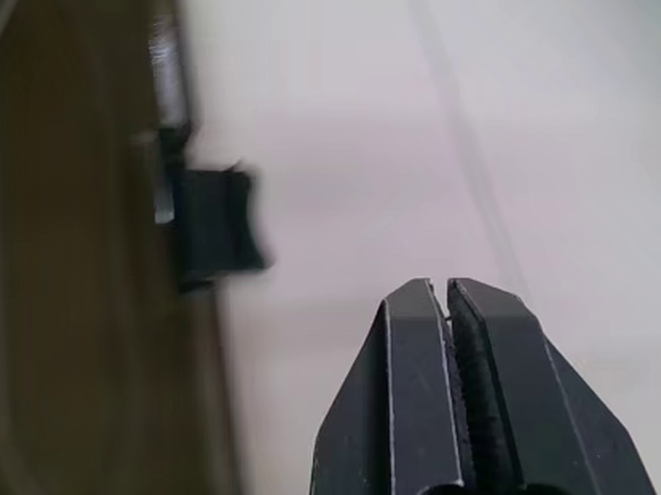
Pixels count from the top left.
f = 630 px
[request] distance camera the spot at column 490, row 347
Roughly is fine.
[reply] That's 7 centimeters.
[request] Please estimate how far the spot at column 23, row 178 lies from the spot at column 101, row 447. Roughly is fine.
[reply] Just about 8 centimeters.
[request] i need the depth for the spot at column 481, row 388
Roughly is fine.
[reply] Maybe 7 centimeters.
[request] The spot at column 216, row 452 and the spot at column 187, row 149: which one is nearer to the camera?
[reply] It's the spot at column 216, row 452.
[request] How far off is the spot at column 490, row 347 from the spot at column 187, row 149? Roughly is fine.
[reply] They're about 14 centimeters apart.
